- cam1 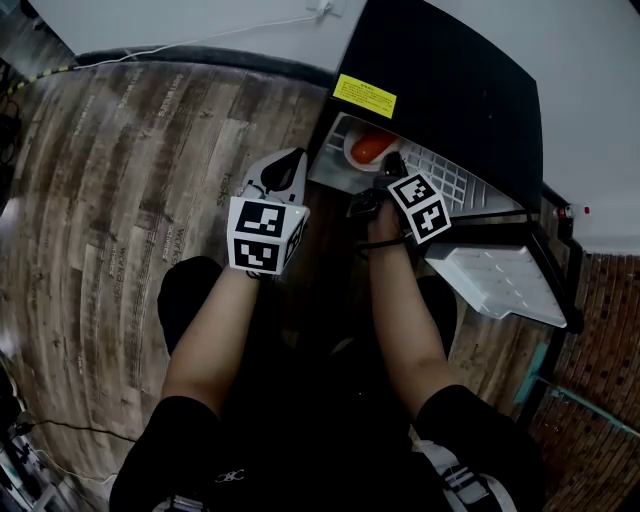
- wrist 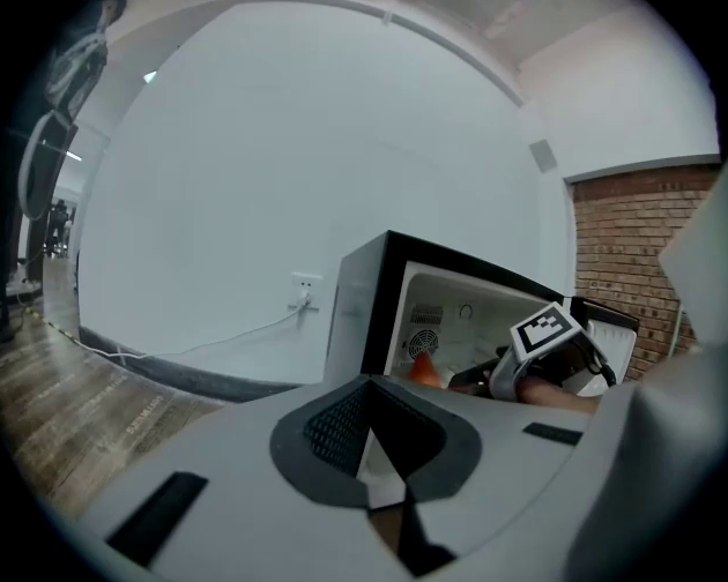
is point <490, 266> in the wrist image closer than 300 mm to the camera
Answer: Yes
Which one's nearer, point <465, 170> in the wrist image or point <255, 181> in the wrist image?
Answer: point <255, 181> in the wrist image
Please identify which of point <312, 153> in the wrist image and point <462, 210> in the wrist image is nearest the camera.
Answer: point <312, 153> in the wrist image
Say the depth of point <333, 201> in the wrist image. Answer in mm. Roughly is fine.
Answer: 442
